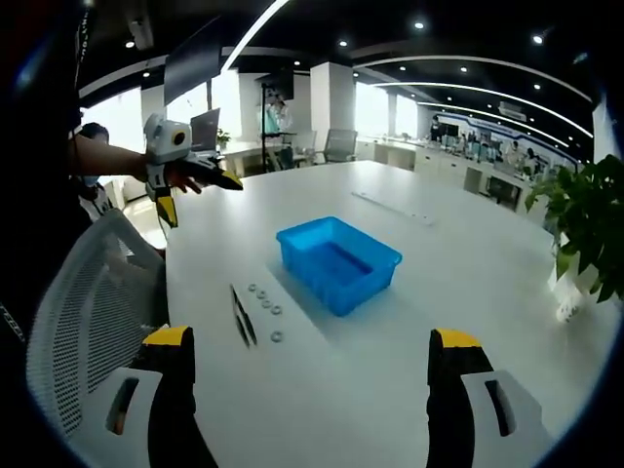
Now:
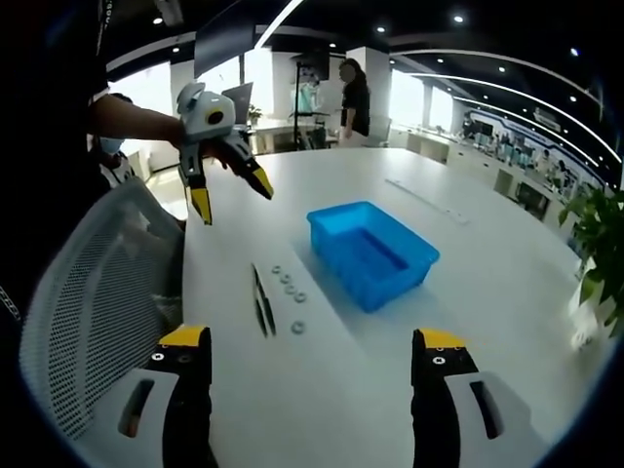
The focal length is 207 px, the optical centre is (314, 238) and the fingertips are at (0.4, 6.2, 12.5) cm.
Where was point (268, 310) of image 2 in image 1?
[248, 324]
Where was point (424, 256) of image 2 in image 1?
[388, 260]
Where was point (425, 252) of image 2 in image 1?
[389, 256]
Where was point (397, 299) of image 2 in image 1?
[366, 302]
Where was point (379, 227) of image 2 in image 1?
[345, 239]
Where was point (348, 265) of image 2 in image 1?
[318, 277]
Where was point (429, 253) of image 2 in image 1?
[392, 257]
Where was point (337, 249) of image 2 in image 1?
[307, 263]
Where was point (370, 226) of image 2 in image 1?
[337, 239]
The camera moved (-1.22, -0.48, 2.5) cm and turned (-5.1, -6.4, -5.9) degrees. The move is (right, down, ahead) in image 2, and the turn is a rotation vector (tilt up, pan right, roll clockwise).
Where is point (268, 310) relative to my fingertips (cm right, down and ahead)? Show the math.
Match in image 1: (248, 324)
Lens distortion: too large to triangulate
Estimated depth ≈ 22.6 cm
Right of the camera ≈ -5.3 cm
Down from the camera ≈ 8.4 cm
From the fingertips = (right, down, depth) - fingertips = (-5.3, 8.4, 22.6) - (0.4, 6.2, 12.5) = (-5.7, 2.2, 10.1) cm
Between the fingers? no
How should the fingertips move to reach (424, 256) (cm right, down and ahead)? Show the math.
Match in image 1: (388, 260)
Lens distortion: too large to triangulate
Estimated depth ≈ 25.5 cm
Right of the camera ≈ 15.2 cm
Down from the camera ≈ 2.5 cm
From the fingertips = (right, down, depth) - fingertips = (15.2, 2.5, 25.5) - (0.4, 6.2, 12.5) = (14.8, -3.7, 13.0) cm
Between the fingers? no
